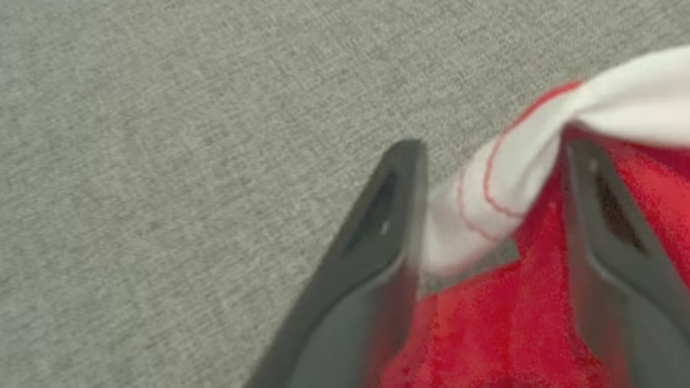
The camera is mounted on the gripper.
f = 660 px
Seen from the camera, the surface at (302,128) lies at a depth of 14 cm.
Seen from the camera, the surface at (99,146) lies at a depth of 15 cm.
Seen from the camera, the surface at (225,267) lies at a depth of 13 cm.
